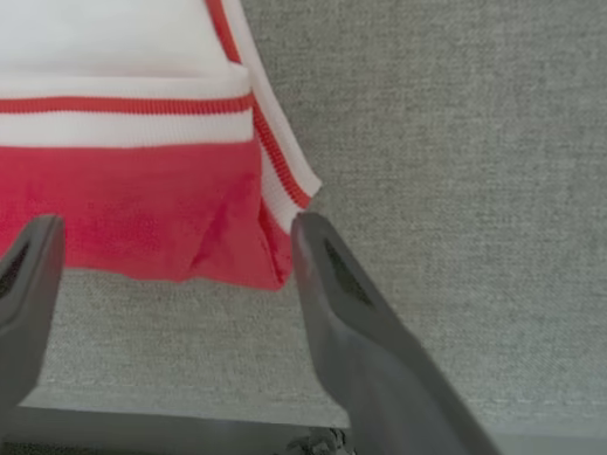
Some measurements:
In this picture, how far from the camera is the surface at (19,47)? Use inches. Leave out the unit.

4.4

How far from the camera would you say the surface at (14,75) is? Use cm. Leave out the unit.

11.4

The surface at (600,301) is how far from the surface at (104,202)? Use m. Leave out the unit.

0.123

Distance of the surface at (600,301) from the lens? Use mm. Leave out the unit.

157

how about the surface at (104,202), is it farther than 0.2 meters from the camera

no

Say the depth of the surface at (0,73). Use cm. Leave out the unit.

11.4

